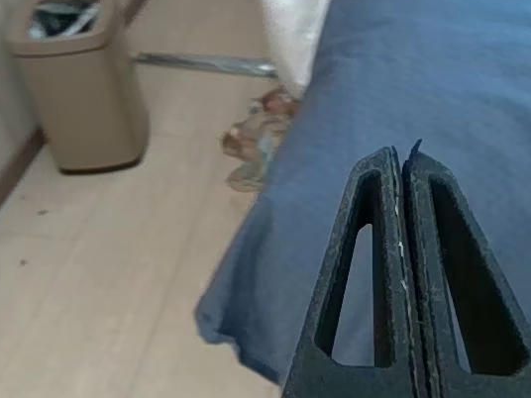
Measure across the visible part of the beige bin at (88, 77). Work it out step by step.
Physical size ≈ 16.7 cm
Endpoints: (32, 92), (133, 66)
Size in the image = √((133 - 32)² + (92 - 66)²) = 104 px
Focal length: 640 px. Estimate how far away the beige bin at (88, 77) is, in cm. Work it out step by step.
Depth = focal length · physical size / size in the image = 640 · 16.7 / 104 = 102.8 cm
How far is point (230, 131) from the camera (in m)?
1.238
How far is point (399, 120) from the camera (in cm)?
40.0
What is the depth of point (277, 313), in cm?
41.0
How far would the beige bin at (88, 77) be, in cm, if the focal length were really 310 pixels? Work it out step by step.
Depth = focal length · physical size / size in the image = 310 · 16.7 / 104 = 49.8 cm
